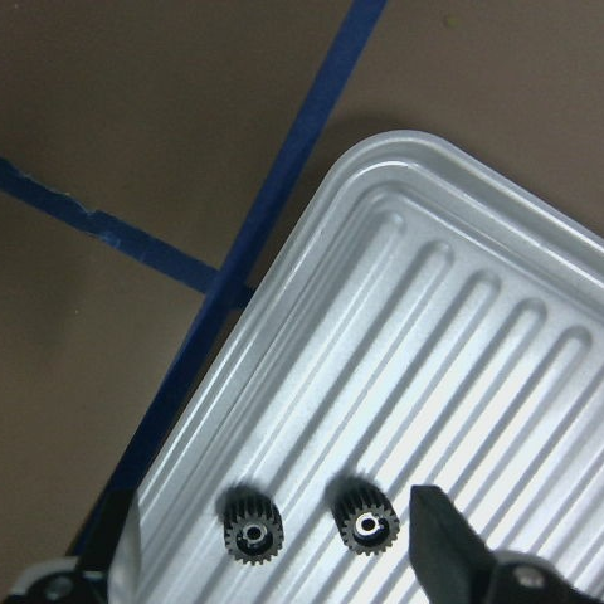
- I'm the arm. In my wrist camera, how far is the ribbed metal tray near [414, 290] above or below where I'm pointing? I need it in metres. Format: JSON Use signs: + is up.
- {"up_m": 0.056}
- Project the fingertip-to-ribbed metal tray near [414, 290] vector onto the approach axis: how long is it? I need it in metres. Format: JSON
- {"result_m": 0.053}
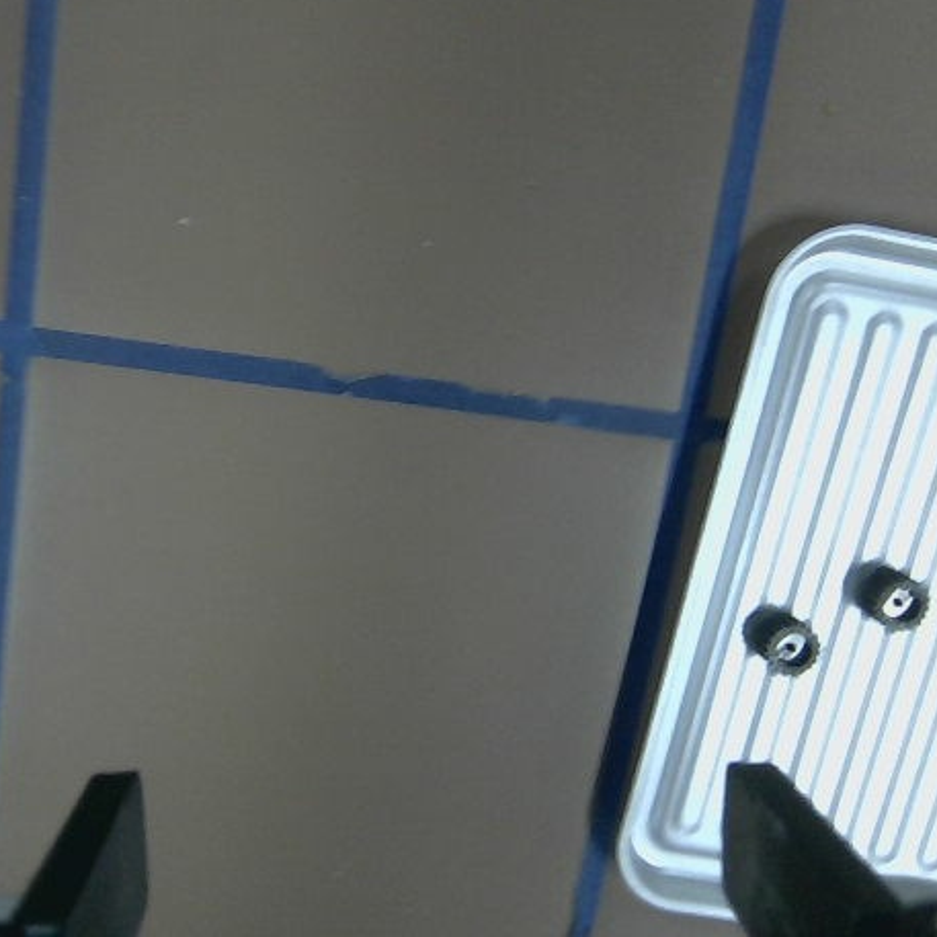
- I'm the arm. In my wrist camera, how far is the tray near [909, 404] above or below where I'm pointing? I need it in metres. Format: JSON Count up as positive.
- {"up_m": 0.052}
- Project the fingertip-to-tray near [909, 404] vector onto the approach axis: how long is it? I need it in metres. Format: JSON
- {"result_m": 0.183}
